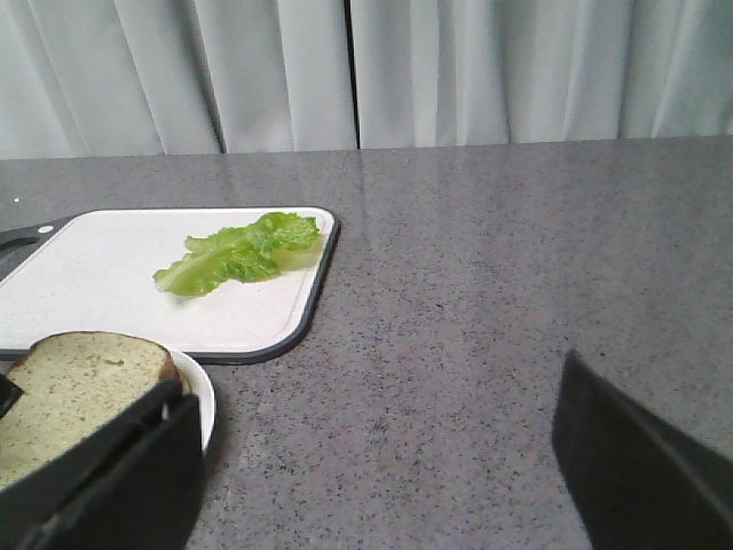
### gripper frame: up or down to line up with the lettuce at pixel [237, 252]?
down

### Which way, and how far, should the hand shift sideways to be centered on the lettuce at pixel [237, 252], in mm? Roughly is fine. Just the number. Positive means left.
122

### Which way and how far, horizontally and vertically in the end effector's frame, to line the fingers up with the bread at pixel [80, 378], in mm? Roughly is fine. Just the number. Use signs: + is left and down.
186, 127

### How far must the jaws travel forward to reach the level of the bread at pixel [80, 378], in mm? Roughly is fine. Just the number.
216

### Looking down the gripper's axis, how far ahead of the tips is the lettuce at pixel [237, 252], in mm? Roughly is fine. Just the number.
393

